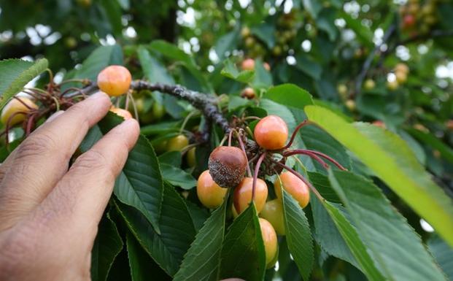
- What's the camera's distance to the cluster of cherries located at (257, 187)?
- 0.234 m.
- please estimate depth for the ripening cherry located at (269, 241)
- 0.232 m.
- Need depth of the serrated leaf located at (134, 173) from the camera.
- 0.265 m.
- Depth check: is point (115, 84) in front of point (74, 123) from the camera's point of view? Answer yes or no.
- No.
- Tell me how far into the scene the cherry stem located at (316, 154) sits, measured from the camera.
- 0.240 m.
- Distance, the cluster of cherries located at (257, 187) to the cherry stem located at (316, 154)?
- 0.031 m.
